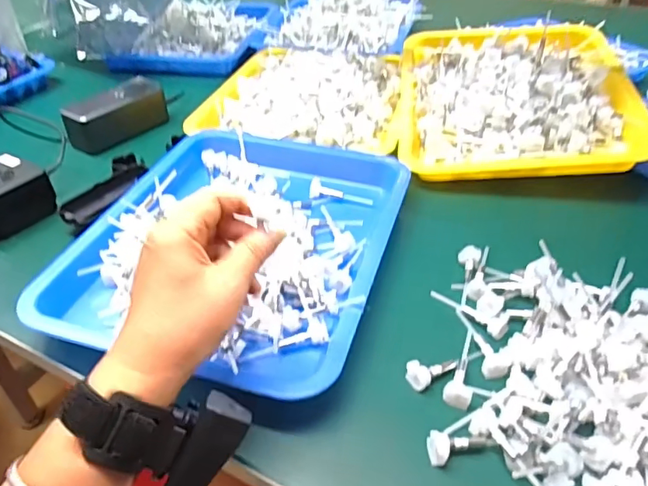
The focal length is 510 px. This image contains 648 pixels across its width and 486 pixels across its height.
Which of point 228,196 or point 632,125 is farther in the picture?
point 632,125

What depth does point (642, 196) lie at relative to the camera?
57.1 centimetres

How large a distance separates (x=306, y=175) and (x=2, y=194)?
12.30 inches

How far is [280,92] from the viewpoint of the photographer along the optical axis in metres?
0.675

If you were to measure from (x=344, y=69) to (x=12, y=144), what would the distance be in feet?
1.530

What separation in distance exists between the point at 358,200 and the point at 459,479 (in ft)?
0.992

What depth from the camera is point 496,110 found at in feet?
1.971

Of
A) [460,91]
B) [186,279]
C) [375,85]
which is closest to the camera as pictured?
[186,279]

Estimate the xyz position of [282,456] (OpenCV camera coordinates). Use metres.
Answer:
(-0.026, 0.136, 0.320)

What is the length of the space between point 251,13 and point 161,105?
0.426m

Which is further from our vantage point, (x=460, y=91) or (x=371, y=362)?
(x=460, y=91)

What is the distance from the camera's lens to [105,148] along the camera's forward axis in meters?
0.657

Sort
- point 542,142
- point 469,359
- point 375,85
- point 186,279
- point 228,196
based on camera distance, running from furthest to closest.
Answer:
point 375,85 → point 542,142 → point 469,359 → point 228,196 → point 186,279

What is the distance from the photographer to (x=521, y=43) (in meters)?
0.702

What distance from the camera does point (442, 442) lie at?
12.63 inches

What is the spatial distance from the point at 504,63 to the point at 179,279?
486mm

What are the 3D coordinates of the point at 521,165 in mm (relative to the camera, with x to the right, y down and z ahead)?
(209, -81, 564)

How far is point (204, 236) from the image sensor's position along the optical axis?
303mm

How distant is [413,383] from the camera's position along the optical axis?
1.202 ft

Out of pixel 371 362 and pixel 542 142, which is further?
pixel 542 142

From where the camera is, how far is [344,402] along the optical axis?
0.359 m

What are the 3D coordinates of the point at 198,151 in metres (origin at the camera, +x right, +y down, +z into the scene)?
(-0.146, -0.106, 0.594)

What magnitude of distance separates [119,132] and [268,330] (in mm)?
412
